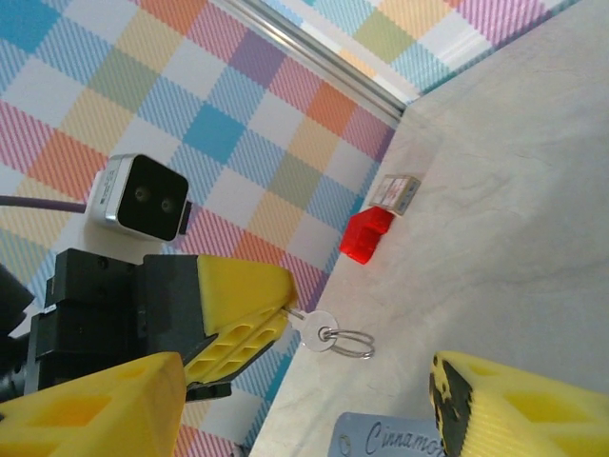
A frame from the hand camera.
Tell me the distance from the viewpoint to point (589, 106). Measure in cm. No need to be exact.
~34 cm
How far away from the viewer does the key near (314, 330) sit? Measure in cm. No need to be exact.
~15 cm
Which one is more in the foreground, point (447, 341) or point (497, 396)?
point (497, 396)
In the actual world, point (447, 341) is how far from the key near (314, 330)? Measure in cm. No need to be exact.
~25 cm
